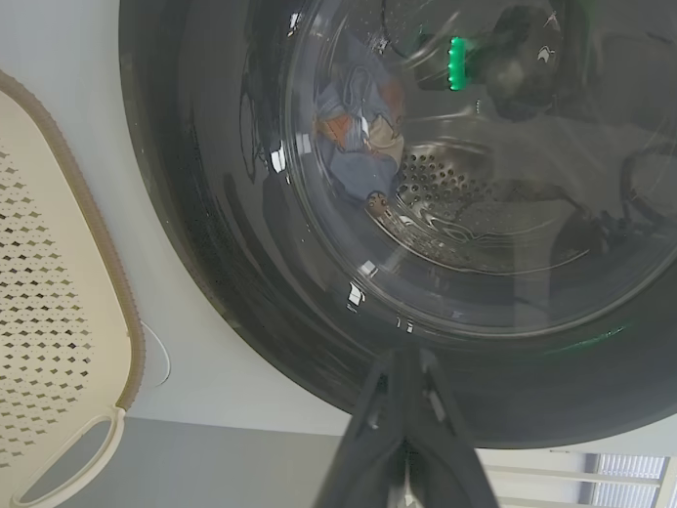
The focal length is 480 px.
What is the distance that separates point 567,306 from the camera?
330 millimetres

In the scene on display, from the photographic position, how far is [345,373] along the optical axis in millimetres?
376

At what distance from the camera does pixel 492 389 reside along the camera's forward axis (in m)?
0.354

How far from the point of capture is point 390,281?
37.8 centimetres

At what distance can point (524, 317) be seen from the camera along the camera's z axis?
34.4 cm

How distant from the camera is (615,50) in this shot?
26.1cm
